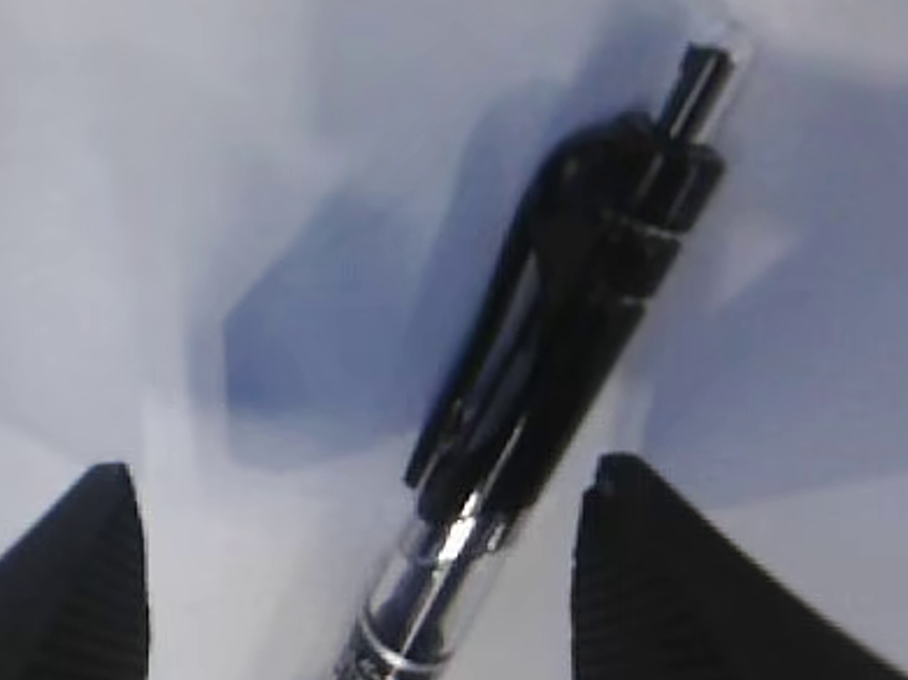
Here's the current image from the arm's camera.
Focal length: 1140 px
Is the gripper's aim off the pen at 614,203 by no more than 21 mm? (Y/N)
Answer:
N.
